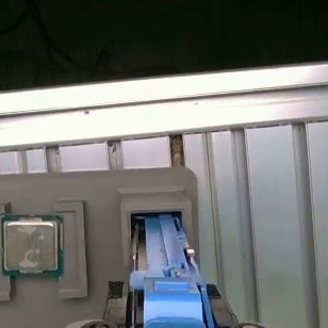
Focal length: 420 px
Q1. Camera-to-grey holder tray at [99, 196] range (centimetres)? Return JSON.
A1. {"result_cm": 26.4}

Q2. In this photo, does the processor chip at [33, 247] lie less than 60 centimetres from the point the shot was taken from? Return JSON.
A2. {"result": true}

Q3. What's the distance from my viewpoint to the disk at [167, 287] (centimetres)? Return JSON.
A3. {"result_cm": 13.0}

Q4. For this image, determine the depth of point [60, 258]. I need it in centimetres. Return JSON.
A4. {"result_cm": 25.6}

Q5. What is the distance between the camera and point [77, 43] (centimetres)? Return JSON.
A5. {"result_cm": 106.5}

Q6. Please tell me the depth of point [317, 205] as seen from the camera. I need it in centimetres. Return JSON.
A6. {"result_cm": 28.2}

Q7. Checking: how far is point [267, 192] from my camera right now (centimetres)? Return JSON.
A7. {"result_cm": 27.9}

